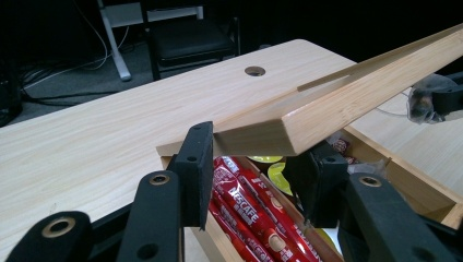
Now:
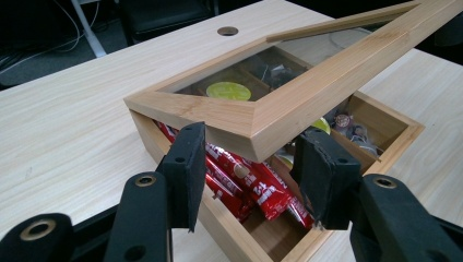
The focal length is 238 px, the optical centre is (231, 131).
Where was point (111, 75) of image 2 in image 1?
[140, 109]
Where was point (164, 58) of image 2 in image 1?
[192, 95]
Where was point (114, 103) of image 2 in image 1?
[140, 139]
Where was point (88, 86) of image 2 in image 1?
[117, 119]
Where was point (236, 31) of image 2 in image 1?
[263, 71]
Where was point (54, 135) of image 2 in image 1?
[80, 170]
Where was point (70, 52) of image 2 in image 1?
[96, 70]
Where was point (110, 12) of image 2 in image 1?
[138, 35]
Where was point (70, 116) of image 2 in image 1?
[97, 150]
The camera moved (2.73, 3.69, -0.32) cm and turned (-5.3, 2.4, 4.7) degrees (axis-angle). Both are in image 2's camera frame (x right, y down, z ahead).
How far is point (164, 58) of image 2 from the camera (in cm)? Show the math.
Same point in image 1: (192, 95)
Lens distortion: small
Without the rotation = (192, 95) rotated by (5.3, -2.4, -4.7) degrees = (177, 76)
Parallax in y = 76 - 58 = 18 px
Pixels from centre = 76 - 131 = -55 px
Depth = (focal length · move down - pixels from centre · move ahead) / parallax = (238 · 3.69 - (-55) · (-0.32)) / 18 = (878.22 - 17.6) / 18 = 860.62 / 18 = 47.8 cm
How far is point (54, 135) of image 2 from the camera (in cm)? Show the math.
Same point in image 1: (80, 170)
Lens distortion: small
Without the rotation = (80, 170) rotated by (5.3, -2.4, -4.7) degrees = (71, 161)
Parallax in y = 161 - 135 = 26 px
Pixels from centre = 161 - 131 = 30 px
Depth = (focal length · move down - pixels from centre · move ahead) / parallax = (238 · 3.69 - 30 · (-0.32)) / 26 = (878.22 - (-9.6)) / 26 = 887.82 / 26 = 34.1 cm
